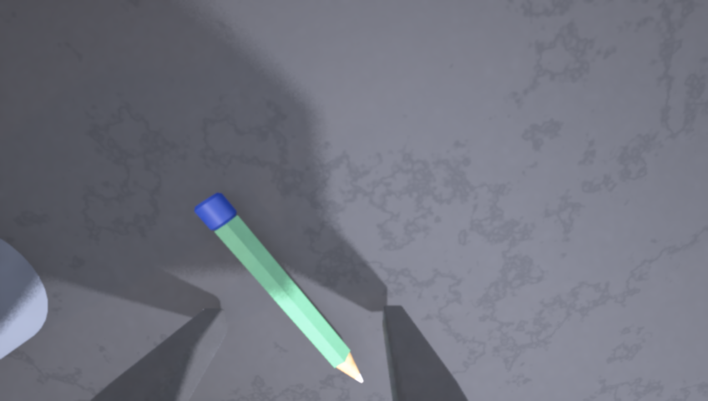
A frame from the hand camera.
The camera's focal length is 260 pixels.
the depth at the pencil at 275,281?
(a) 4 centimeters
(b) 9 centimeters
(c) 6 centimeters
b
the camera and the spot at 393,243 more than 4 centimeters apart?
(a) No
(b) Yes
b
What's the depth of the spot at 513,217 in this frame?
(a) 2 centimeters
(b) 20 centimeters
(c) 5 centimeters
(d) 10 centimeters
d
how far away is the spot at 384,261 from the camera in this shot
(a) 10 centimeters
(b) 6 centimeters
a
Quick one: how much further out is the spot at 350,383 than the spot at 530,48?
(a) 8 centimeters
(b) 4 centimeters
b
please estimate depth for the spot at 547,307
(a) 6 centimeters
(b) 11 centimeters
b
